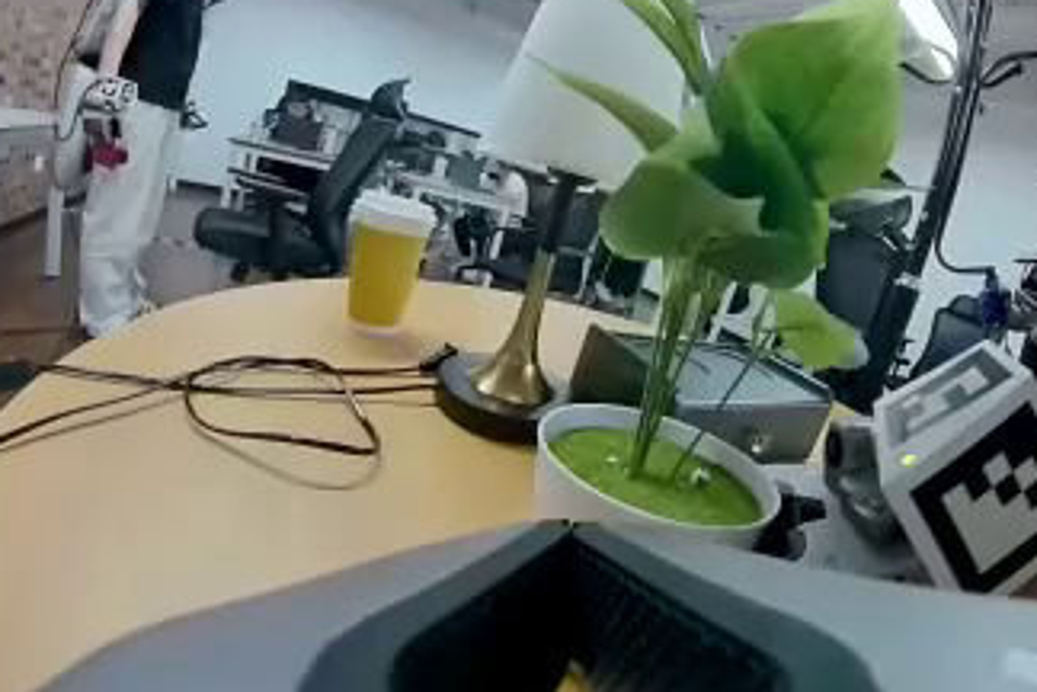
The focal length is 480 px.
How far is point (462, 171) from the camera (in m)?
3.799
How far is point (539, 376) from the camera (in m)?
0.412
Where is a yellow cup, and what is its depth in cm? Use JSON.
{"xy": [388, 229], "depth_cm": 46.4}
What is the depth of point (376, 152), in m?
1.732
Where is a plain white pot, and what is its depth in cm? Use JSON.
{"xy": [564, 485], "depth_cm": 18.5}
